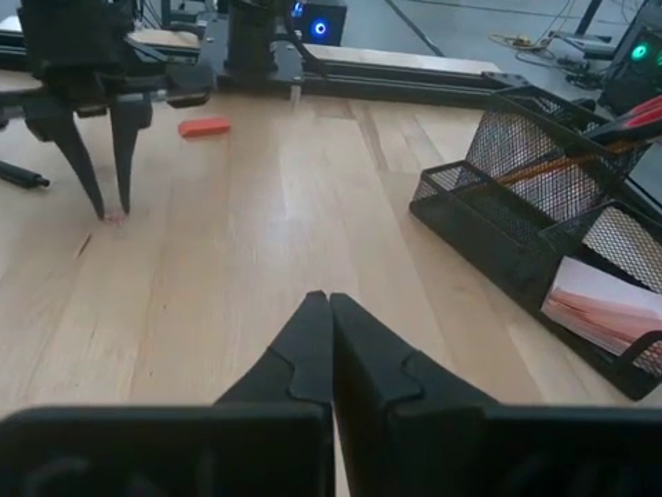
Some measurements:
How much more depth does the spot at pixel 276,58 have than the spot at pixel 283,355?
469mm.
Work out how far the spot at pixel 364,446 is from the camera's viewpoint.
75mm.
Which lies at a shorter distance from the camera: the spot at pixel 584,91 or the spot at pixel 643,319?
The spot at pixel 643,319.
